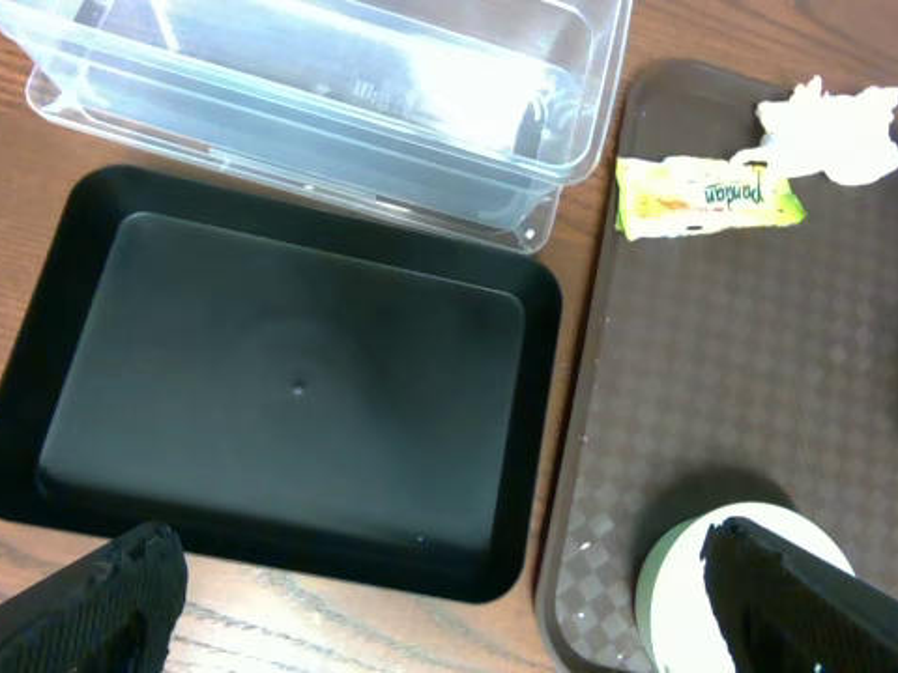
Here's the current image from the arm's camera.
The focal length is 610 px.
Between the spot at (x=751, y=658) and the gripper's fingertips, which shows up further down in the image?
The spot at (x=751, y=658).
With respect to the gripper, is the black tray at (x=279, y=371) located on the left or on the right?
Left.
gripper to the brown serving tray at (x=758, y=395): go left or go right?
Right.
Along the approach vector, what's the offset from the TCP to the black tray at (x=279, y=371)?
23.1 cm.
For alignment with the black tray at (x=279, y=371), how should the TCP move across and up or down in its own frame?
9.2 cm left and 9.7 cm down.
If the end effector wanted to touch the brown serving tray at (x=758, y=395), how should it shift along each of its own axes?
20.1 cm right, 12.9 cm down and 25.8 cm forward.
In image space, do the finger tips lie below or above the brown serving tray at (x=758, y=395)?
Below.
